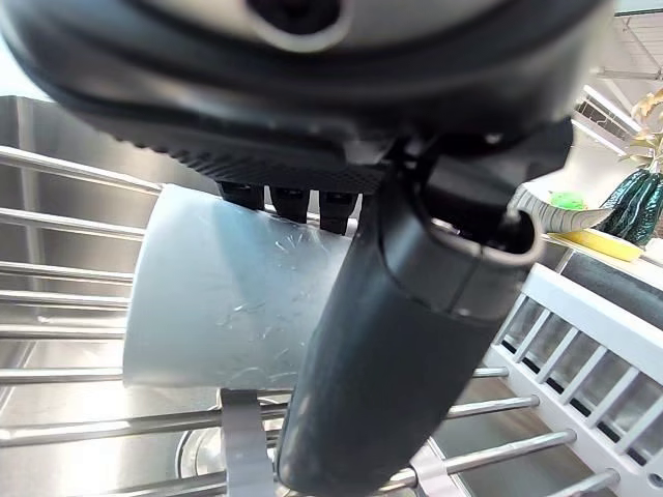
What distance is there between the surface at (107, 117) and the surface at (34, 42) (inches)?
0.5 inches.

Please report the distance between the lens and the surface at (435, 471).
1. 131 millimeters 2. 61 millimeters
1

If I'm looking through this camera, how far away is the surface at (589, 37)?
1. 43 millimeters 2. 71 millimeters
1

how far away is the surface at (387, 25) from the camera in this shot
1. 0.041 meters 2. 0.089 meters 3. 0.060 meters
1

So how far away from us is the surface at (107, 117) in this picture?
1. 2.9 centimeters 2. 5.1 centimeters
2

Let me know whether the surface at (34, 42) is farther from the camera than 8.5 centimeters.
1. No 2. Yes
1

